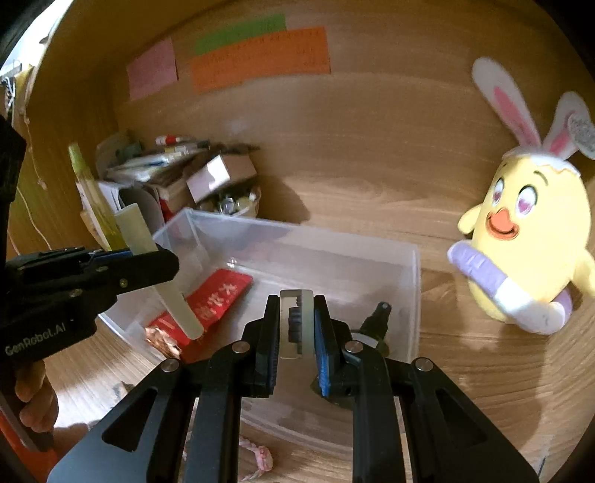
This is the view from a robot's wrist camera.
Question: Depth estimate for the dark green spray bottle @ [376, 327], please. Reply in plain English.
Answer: I'd estimate 16.7 centimetres.

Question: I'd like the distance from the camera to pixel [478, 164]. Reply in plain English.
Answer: I'd say 20.0 centimetres.

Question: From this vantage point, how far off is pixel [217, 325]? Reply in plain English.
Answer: About 21.1 centimetres from the camera.

